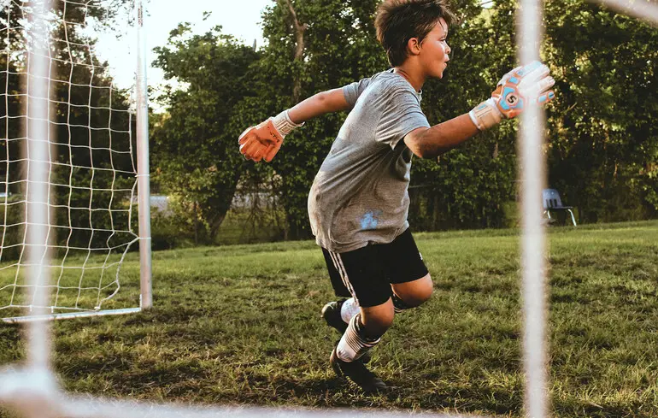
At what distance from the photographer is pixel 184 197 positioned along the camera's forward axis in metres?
11.2

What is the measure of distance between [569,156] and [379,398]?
1180cm

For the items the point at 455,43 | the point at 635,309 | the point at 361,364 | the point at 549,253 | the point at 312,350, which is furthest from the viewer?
the point at 455,43

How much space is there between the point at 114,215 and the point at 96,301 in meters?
5.95

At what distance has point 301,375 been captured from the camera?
2777mm

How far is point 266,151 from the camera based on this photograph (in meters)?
2.62

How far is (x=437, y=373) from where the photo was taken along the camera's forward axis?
2750 mm

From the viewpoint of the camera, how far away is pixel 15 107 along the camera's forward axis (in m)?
10.2

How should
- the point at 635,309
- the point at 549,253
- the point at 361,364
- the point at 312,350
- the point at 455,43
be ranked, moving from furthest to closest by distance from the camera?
the point at 455,43 → the point at 549,253 → the point at 635,309 → the point at 312,350 → the point at 361,364

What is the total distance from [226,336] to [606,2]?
39.7 feet

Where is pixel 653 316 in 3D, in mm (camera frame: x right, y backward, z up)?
(2012, -3680, -668)

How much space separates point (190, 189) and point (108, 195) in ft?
5.36

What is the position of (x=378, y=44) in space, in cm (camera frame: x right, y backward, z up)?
(94, -1113, 308)

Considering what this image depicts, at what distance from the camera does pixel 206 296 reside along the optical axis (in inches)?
188

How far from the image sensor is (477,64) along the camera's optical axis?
1192 cm

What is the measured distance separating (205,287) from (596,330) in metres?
3.21

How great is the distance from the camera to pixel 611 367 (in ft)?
8.78

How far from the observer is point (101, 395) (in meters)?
2.58

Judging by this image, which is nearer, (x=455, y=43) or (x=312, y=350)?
(x=312, y=350)

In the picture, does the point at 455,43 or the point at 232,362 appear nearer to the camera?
the point at 232,362

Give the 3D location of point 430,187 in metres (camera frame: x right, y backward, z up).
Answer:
(2.02, -11.84, 0.43)

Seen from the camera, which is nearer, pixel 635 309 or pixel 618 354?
pixel 618 354

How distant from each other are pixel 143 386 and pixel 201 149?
359 inches
